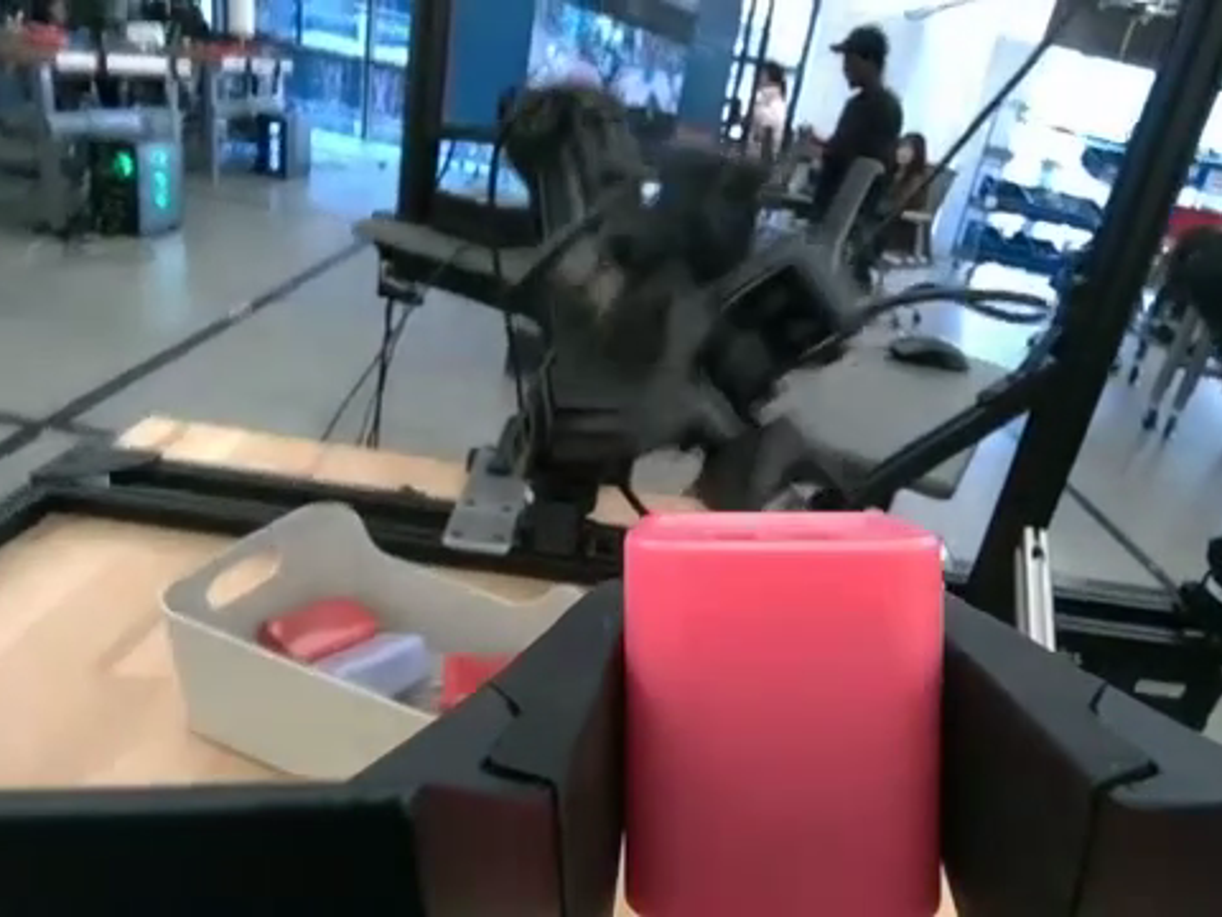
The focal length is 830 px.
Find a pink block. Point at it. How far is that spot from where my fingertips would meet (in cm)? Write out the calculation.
Where the fingertips would meet: pixel (763, 611), depth ≈ 11.0 cm
Pink block: pixel (785, 602), depth ≈ 8.1 cm
Forward = object depth - fingertip depth = 8.1 - 11.0 = -2.9 cm
Right of the fingertips ≈ 0.0 cm
Down from the fingertips ≈ -0.6 cm
Distance = √(forward² + right² + down²) = √((-2.9)² + 0.0² + (-0.6)²) = 3.0 cm
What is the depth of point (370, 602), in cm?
52.6
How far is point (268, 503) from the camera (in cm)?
64.7
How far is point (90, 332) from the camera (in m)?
3.038
